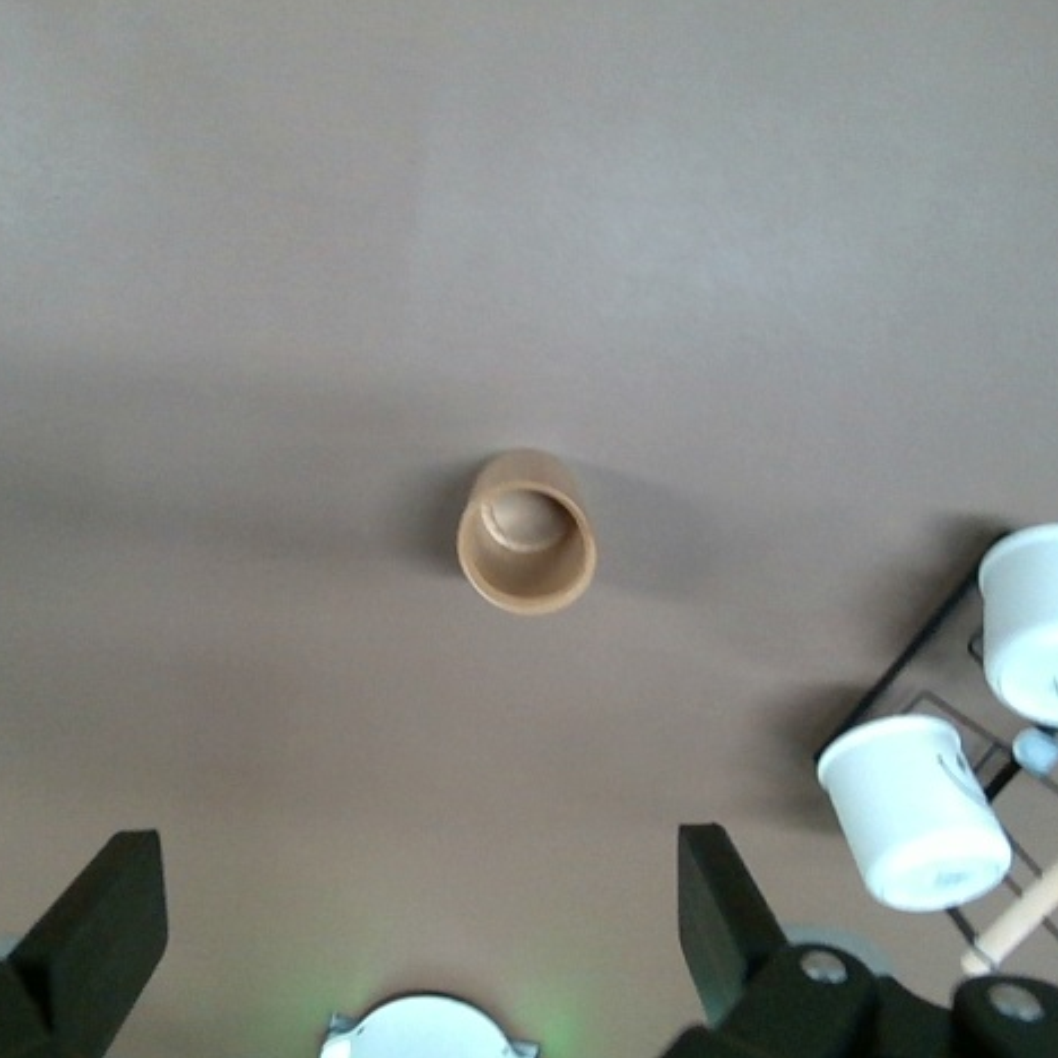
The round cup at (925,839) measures 9 cm across.
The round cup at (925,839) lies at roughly 51 cm from the camera.
